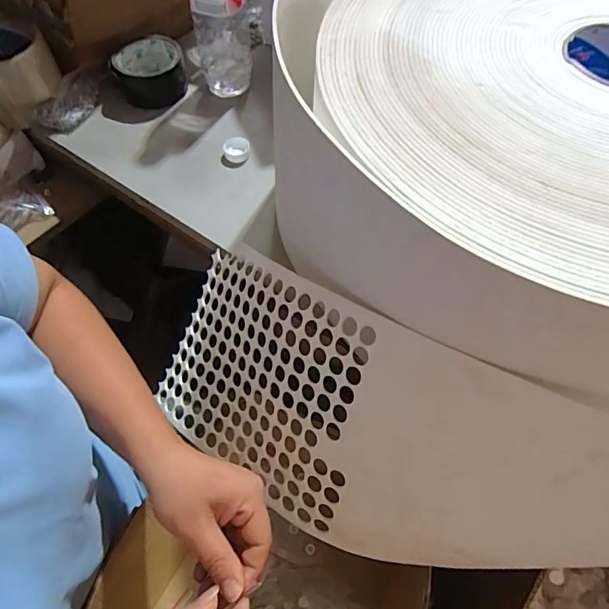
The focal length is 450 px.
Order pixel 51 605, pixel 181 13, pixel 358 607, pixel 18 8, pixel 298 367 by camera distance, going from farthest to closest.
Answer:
pixel 181 13, pixel 18 8, pixel 358 607, pixel 298 367, pixel 51 605

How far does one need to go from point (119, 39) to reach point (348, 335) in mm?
599

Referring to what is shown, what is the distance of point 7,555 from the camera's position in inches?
9.65

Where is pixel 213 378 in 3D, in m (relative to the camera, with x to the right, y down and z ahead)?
(-0.093, 0.076, 0.454)

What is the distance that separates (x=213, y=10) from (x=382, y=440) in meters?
0.518

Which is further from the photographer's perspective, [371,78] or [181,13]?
[181,13]

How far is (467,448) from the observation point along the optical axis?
0.308 m

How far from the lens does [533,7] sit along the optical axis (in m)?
0.366

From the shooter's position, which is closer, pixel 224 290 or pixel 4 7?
pixel 224 290

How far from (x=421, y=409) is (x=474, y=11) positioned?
301 millimetres

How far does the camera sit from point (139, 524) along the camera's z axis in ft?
1.345

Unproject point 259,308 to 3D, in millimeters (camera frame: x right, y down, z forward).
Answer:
(-42, 4, 415)

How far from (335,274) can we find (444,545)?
0.739 ft

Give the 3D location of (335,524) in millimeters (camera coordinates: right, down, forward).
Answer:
(26, 182, 367)

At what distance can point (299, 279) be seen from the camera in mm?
388

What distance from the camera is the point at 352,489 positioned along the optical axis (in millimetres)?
354

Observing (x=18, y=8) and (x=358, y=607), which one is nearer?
(x=358, y=607)

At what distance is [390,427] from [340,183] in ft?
0.585

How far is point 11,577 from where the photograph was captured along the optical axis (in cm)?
24.5

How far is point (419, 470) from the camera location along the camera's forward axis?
1.072 ft

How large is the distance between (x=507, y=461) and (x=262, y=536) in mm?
173

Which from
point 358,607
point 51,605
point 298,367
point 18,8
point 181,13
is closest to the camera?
point 51,605

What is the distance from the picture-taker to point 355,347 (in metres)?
0.343
